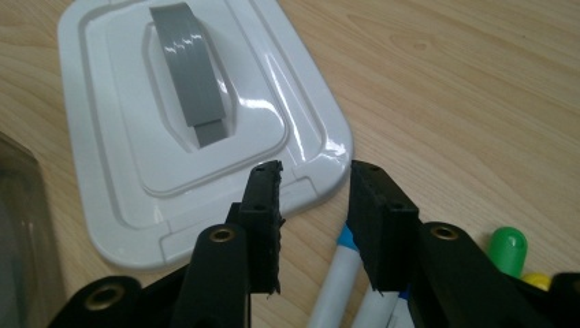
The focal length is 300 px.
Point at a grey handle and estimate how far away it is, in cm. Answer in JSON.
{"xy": [186, 70], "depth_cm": 17.4}
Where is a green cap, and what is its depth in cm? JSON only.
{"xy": [510, 249], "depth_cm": 14.9}
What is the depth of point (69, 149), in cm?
20.4
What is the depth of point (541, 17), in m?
0.23
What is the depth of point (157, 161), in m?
0.19
